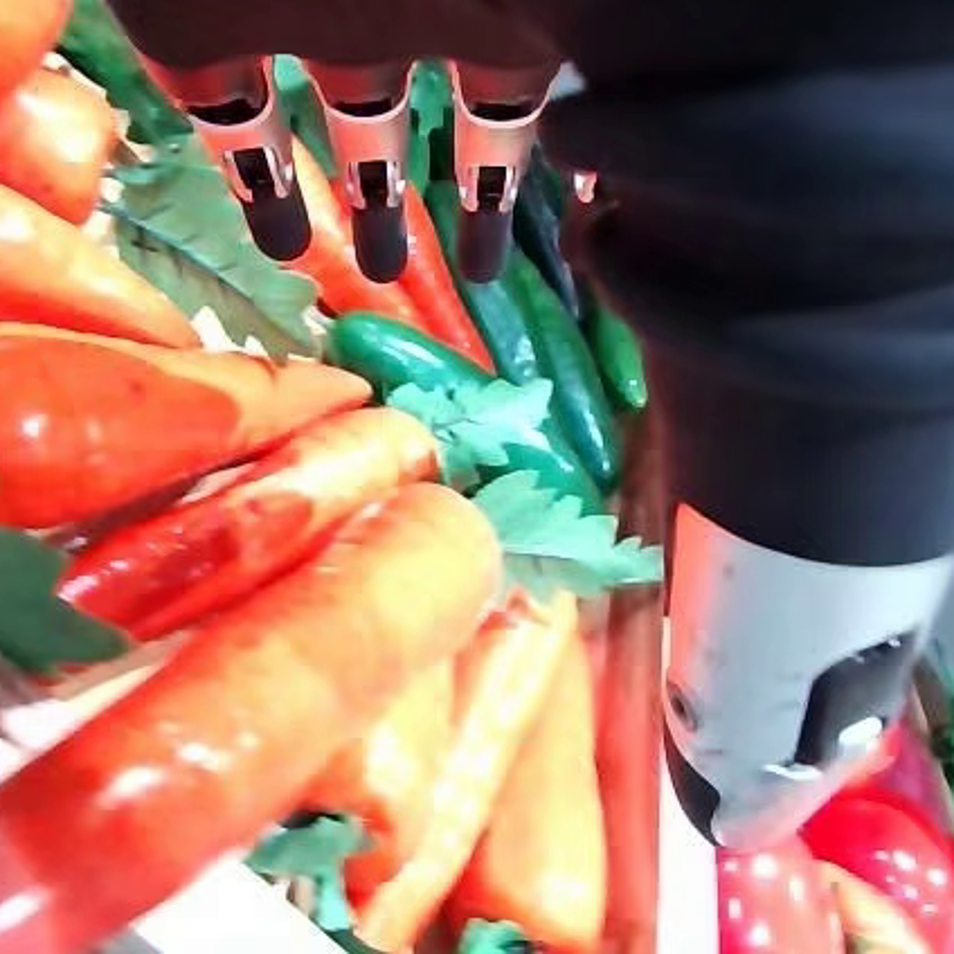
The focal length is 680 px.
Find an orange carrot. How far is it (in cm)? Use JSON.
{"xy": [176, 775], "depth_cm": 10.4}
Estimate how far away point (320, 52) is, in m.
0.08
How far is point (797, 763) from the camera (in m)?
0.09
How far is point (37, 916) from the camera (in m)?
0.09
